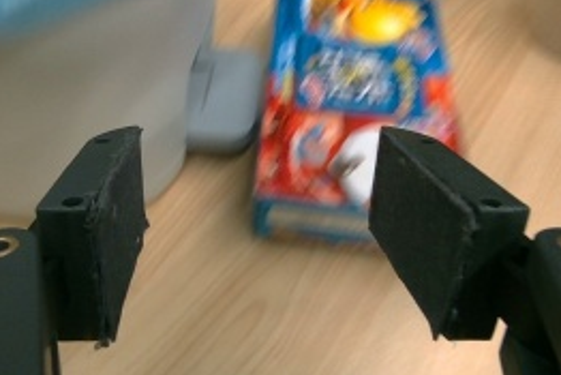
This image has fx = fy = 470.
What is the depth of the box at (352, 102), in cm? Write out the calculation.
Physical size ≈ 9.2 cm
Opposite edges: (266, 92), (457, 116)
Size in the image = √((457 - 266)² + (116 - 92)²) = 193 px
Distance = focal length · physical size / size in the image = 470 · 9.2 / 193 = 22.4 cm
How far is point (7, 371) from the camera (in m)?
0.05
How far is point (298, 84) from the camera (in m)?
0.23
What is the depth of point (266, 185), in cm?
19.7
